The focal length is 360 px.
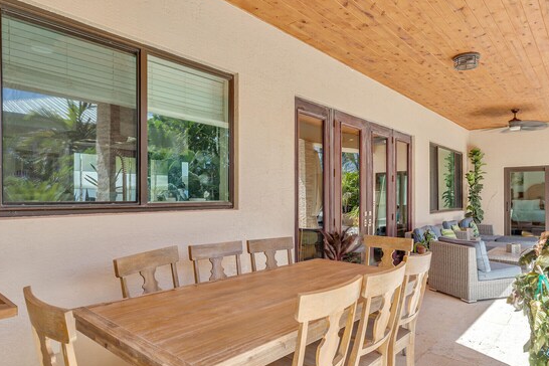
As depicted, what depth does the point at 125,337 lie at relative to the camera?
136 centimetres

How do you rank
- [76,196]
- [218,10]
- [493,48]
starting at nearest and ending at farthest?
1. [76,196]
2. [218,10]
3. [493,48]

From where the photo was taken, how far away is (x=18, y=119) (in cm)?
206

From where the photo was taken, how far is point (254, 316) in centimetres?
161

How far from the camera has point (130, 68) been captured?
2.60 m

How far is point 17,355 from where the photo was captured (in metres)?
1.96

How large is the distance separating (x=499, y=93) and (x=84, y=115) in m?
5.94

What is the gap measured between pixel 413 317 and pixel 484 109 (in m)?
5.89

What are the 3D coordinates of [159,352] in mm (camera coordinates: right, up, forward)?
(-396, -584, 1240)

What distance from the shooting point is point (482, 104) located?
643 centimetres

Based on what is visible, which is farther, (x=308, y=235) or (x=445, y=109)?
(x=445, y=109)

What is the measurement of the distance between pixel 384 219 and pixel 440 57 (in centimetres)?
256

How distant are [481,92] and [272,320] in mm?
5641

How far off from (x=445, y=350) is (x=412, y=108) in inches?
171

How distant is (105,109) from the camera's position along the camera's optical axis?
2.45m

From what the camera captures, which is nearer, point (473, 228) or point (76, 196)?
point (76, 196)

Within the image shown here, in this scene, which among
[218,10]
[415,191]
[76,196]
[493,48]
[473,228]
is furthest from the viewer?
[473,228]

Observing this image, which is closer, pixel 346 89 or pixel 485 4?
pixel 485 4

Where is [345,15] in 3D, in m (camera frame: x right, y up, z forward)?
(0.64, 1.51, 3.28)

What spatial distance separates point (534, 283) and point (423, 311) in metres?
2.39

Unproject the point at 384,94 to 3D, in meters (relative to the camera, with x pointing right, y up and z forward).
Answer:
(1.68, 1.35, 5.49)

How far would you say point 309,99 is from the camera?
4029 millimetres

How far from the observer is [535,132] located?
834cm
